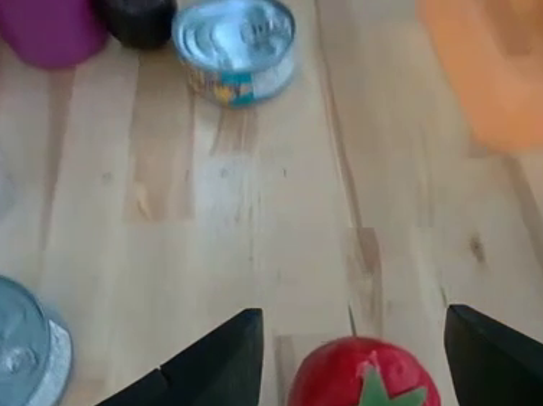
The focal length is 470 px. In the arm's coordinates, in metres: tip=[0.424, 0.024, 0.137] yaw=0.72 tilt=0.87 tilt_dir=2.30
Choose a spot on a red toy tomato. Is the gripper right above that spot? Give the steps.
Red toy tomato: pixel (362, 400)
Where the gripper would land: (351, 404)
Gap right in the image ≈ 0.004 m
Gap up in the image ≈ 0.002 m
Image right, in the arm's axes = (cos(yaw), sin(yaw)) = (cos(0.72), sin(0.72)) = (0.752, 0.659)
Image up, in the arm's axes = (-sin(yaw), cos(yaw)) = (-0.659, 0.752)
Move = gap right × image right + gap up × image up = 0.004 × (0.752, 0.659) + 0.002 × (-0.659, 0.752) = (0.002, 0.004) m
New position = tip + move = (0.424, 0.024) + (0.002, 0.004) = (0.426, 0.028) m
Distance to move = √(0.002² + 0.004²) = 0.004 m
Lined up (within 0.02 m)? 0.004 < 0.02, so yes
